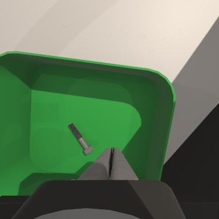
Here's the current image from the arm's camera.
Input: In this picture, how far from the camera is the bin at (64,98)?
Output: 26.9 centimetres
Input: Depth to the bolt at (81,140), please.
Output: 26.5 centimetres
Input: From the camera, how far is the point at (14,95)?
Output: 23.6 centimetres
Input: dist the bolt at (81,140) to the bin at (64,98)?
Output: 8.1 centimetres
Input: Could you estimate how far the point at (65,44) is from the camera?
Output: 25.7 centimetres
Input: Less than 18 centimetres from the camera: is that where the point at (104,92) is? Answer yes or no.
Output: no
